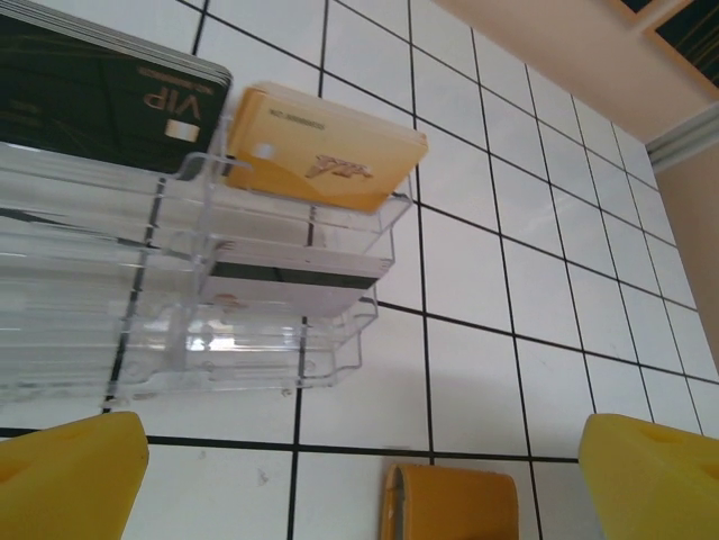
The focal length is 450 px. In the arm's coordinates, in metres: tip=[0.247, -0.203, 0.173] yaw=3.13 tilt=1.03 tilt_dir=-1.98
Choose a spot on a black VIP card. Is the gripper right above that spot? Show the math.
Black VIP card: at (100, 96)
Going straight down, the gripper lands at: (179, 462)
Gap right in the image ≈ -0.070 m
Gap up in the image ≈ 0.115 m
Image right, in the arm's axes = (cos(yaw), sin(yaw)) = (cos(3.13), sin(3.13)) = (-1.000, 0.012)
Image up, in the arm's axes = (-sin(yaw), cos(yaw)) = (-0.012, -1.000)
Move = gap right * image right + gap up * image up = -0.070 * (-1.000, 0.012) + 0.115 * (-0.012, -1.000) = (0.069, -0.116) m
Goal = tip + move = (0.247, -0.203) + (0.069, -0.116) = (0.316, -0.319) m
Distance to move = sqrt(0.069^2 + (-0.116)^2) = 0.135 m
Lined up (within 0.02 m)? 0.135 >= 0.02, so no
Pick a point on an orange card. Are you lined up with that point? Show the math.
Orange card: at (320, 145)
Going straight down, the gripper lands at: (179, 462)
Gap right in the image ≈ 0.016 m
Gap up in the image ≈ 0.128 m
Image right, in the arm's axes = (cos(yaw), sin(yaw)) = (cos(3.13), sin(3.13)) = (-1.000, 0.012)
Image up, in the arm's axes = (-sin(yaw), cos(yaw)) = (-0.012, -1.000)
Move = gap right * image right + gap up * image up = 0.016 * (-1.000, 0.012) + 0.128 * (-0.012, -1.000) = (-0.018, -0.128) m
Goal = tip + move = (0.247, -0.203) + (-0.018, -0.128) = (0.229, -0.331) m
Distance to move = sqrt((-0.018)^2 + (-0.128)^2) = 0.129 m
Lined up (within 0.02 m)? 0.129 >= 0.02, so no
